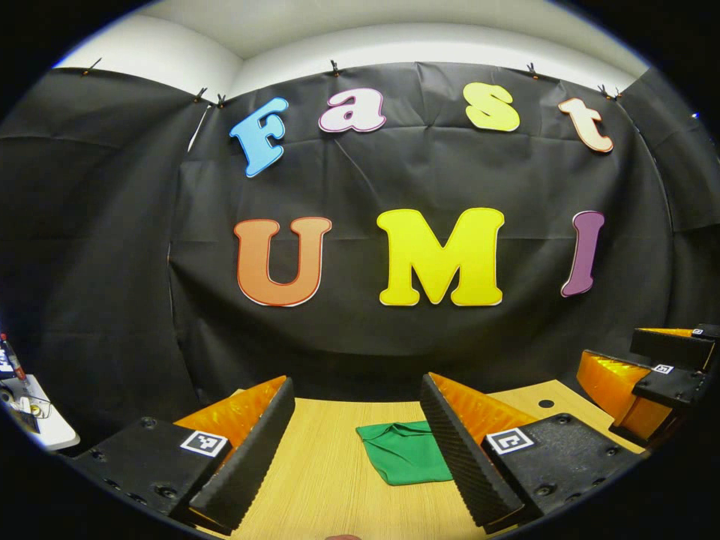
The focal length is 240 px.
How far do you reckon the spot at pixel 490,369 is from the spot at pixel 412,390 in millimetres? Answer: 254
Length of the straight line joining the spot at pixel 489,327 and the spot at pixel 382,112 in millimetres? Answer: 790
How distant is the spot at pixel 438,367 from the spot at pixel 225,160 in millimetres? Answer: 1021
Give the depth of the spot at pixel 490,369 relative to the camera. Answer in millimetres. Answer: 603
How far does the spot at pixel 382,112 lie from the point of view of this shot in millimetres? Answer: 585
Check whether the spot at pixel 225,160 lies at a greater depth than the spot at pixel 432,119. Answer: Yes
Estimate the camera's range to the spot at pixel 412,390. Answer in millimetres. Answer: 630
